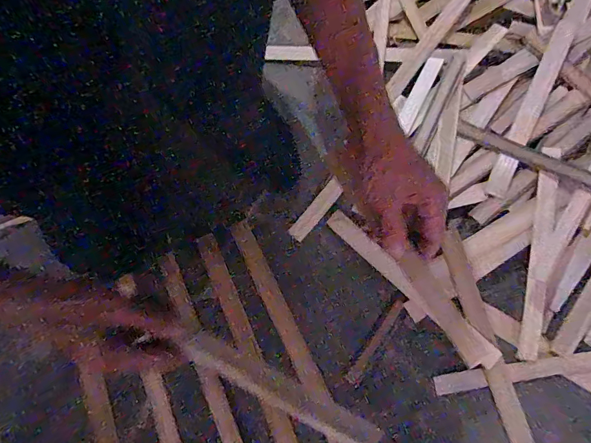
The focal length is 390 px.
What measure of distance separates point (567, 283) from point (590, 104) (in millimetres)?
206

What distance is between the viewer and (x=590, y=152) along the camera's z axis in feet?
1.412

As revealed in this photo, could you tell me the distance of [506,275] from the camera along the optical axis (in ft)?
1.398

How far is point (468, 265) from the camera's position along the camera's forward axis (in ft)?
1.403

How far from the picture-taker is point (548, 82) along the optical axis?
46.2cm

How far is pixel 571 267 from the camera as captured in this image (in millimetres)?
421

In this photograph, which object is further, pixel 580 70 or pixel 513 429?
pixel 580 70

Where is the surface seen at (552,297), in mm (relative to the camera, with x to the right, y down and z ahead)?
(280, 83, 422)

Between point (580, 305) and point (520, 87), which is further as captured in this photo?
point (520, 87)

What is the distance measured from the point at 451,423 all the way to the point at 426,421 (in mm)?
25

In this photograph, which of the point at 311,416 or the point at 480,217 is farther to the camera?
the point at 480,217

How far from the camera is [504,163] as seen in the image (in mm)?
442

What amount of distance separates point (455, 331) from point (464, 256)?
8.2cm

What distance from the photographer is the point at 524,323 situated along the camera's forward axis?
41.9 cm

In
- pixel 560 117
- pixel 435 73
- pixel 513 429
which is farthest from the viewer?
pixel 435 73

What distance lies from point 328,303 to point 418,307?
0.321 feet

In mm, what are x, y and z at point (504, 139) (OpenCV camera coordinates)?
(245, -96, 454)

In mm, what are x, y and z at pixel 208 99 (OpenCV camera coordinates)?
(-80, -112, 362)

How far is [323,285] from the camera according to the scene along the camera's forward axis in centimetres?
44.1

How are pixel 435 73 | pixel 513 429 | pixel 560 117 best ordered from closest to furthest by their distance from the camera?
pixel 513 429, pixel 560 117, pixel 435 73

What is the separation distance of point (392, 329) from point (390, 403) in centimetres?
7.5

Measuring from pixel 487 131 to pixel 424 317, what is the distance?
0.755 ft

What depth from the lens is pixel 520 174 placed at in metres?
0.435
